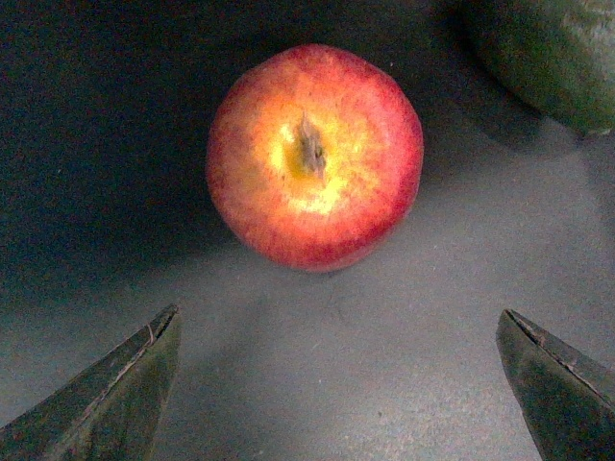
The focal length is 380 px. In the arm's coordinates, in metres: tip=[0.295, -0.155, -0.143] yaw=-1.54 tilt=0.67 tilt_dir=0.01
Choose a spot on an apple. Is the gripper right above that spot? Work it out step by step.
Apple: pixel (314, 146)
Spot straight below the gripper: (322, 309)
Gap right in the image ≈ -0.007 m
Gap up in the image ≈ 0.047 m
Image right, in the arm's axes = (cos(yaw), sin(yaw)) = (cos(-1.54), sin(-1.54)) = (0.031, -1.000)
Image up, in the arm's axes = (-sin(yaw), cos(yaw)) = (1.000, 0.031)
Move = gap right × image right + gap up × image up = -0.007 × (0.031, -1.000) + 0.047 × (1.000, 0.031) = (0.047, 0.008) m
Goal = tip + move = (0.295, -0.155) + (0.047, 0.008) = (0.342, -0.147) m
Length of the move = √(0.047² + 0.008²) = 0.048 m
Lined up (within 0.02 m)? 0.048 ≥ 0.02, so no
